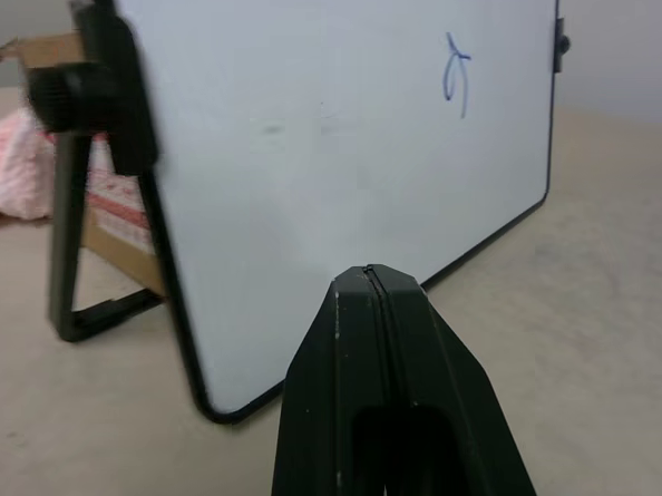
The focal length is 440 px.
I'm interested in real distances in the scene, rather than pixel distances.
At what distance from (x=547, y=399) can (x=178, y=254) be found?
0.143 m

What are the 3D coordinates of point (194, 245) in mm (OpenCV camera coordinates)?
(-39, -1, 126)

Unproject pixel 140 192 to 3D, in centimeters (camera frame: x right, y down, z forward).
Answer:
(-5.1, -1.5, 11.6)

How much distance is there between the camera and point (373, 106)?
0.169 meters

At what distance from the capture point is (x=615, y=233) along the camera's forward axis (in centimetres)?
28.4

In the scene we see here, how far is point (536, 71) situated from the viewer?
0.277 meters

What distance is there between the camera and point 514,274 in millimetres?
240

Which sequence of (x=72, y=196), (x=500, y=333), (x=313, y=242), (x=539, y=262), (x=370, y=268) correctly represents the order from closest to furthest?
(x=370, y=268)
(x=72, y=196)
(x=313, y=242)
(x=500, y=333)
(x=539, y=262)

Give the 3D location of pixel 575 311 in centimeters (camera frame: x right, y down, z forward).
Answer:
(11.9, 3.1, 21.5)

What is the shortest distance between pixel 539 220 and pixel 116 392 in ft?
0.886

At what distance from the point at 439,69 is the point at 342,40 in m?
0.064

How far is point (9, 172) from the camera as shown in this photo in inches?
10.93

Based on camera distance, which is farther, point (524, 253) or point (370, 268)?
point (524, 253)

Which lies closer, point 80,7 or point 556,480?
point 80,7

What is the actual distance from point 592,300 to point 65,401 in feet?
0.794

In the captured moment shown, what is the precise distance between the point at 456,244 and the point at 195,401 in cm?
15.6

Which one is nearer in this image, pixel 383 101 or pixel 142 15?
pixel 142 15

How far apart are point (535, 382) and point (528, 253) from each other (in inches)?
4.19

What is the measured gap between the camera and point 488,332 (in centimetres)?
19.8

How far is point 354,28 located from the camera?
15.6 cm

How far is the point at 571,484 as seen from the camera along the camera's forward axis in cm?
13.8

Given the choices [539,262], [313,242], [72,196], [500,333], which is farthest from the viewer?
[539,262]

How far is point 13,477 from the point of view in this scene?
0.135m
